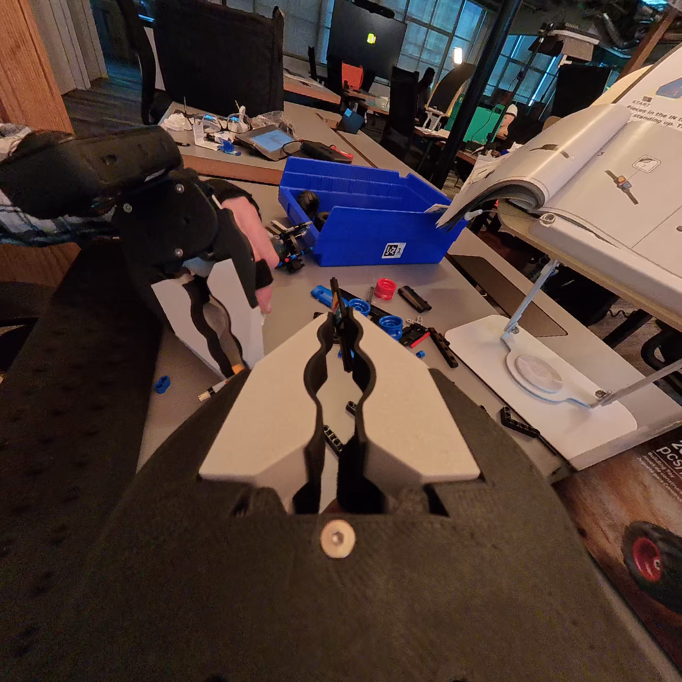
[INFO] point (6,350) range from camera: 341 mm
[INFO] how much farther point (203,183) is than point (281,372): 106 mm
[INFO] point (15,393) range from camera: 212 mm
